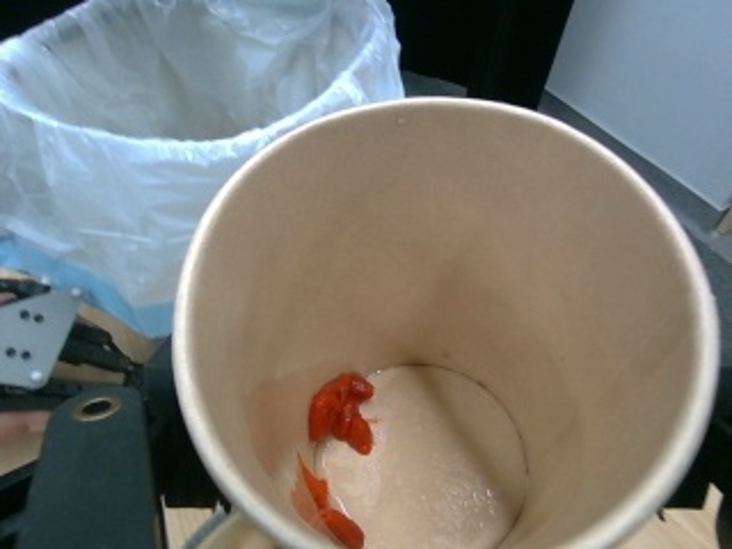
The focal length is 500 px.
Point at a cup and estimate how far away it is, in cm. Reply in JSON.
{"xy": [440, 332], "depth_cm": 16.0}
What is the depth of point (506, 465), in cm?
14.3
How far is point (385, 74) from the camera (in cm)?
28.9
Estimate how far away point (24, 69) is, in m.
0.266
